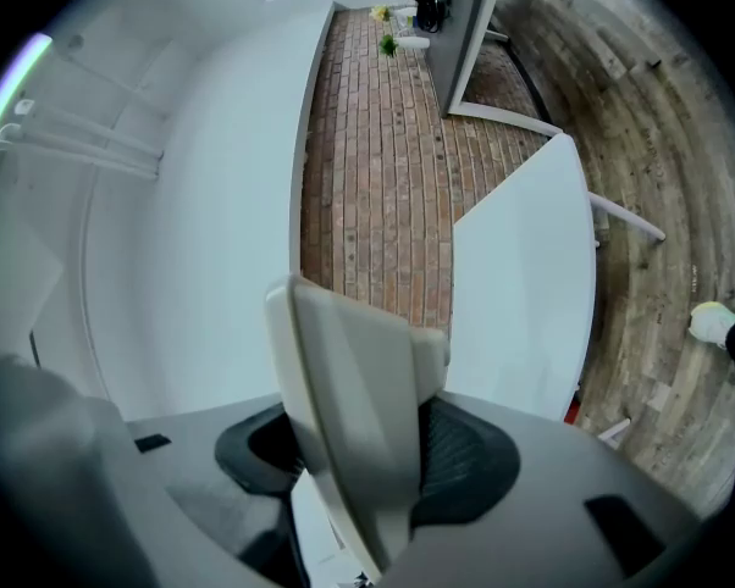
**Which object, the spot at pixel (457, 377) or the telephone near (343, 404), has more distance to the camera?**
Farther: the spot at pixel (457, 377)

